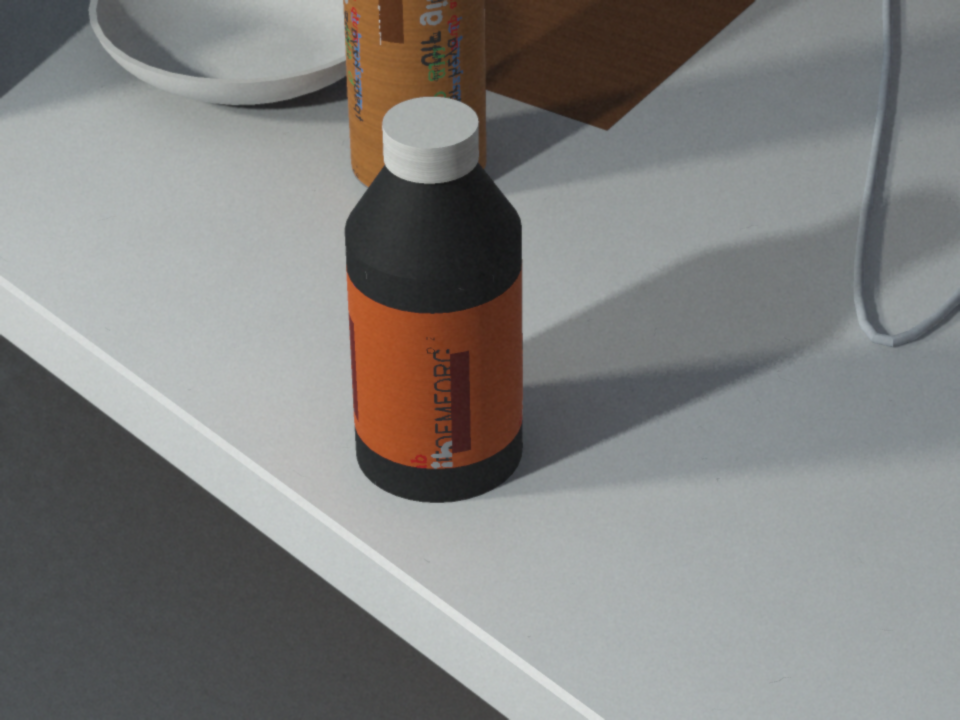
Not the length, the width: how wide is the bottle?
0.056 meters
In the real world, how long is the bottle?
0.139 meters
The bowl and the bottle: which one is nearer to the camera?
the bottle
